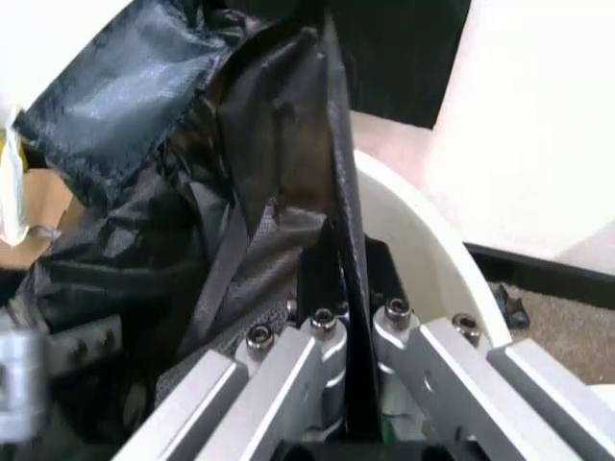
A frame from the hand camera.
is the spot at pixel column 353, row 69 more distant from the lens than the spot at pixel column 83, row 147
Yes.

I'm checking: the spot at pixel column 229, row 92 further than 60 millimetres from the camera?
Yes.

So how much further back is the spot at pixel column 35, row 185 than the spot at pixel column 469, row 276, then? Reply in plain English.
Depth difference is 299 millimetres.

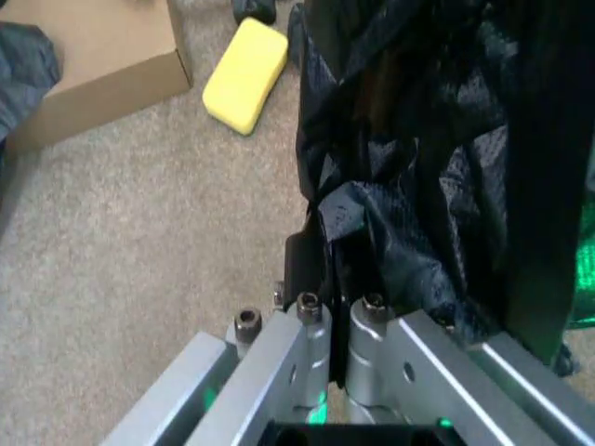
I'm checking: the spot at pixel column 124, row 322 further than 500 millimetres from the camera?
No.

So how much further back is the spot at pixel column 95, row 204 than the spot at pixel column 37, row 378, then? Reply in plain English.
Depth difference is 52 millimetres.

